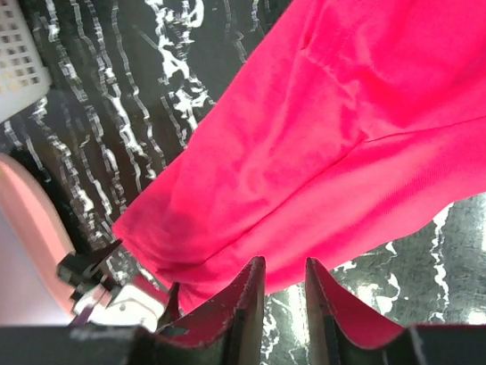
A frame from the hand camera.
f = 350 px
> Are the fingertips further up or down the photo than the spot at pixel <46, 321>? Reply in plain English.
The fingertips are further up in the photo.
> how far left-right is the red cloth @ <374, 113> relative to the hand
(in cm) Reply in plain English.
For the fingers to line up with the red cloth @ <374, 113>, the hand should shift 5.5cm right.
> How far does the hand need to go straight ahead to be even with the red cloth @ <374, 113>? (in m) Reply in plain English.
The remaining forward travel before the fingers are even with the red cloth @ <374, 113> is 0.103m.
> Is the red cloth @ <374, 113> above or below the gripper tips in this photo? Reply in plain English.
The red cloth @ <374, 113> appears above the gripper tips in the photo.
